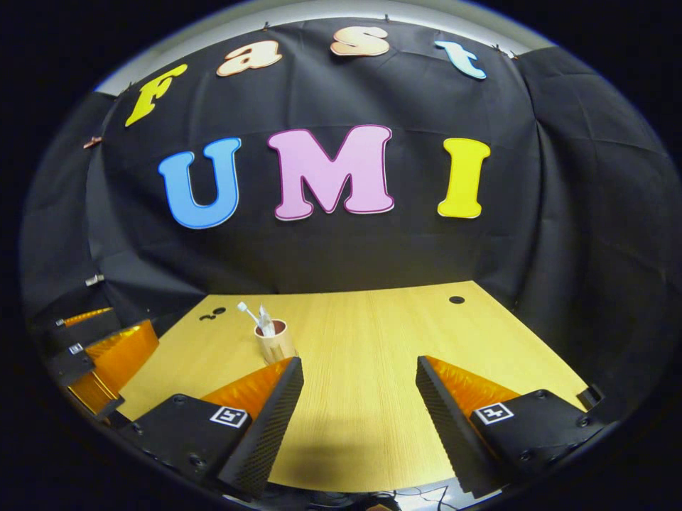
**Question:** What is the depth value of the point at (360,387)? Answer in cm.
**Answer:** Approximately 38.2 cm

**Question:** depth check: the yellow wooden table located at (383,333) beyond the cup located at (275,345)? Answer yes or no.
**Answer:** Yes

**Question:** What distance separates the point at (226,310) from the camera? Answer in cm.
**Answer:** Approximately 74.2 cm

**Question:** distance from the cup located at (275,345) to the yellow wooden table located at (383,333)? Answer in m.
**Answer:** Approximately 0.276 m

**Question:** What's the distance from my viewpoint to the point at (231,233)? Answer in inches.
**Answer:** Approximately 27.2 in

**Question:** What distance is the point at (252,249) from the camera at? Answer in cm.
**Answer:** Approximately 72.8 cm

